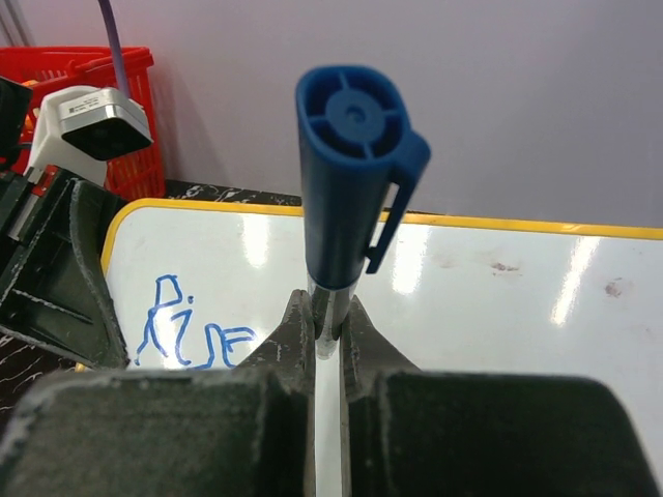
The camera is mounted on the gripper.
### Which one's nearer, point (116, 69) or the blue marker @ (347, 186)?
the blue marker @ (347, 186)

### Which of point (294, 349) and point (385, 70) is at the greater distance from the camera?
point (385, 70)

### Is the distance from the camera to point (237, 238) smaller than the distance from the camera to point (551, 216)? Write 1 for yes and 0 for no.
1

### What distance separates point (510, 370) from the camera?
around 198 millimetres

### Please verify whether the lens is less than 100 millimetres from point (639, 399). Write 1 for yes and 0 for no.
0

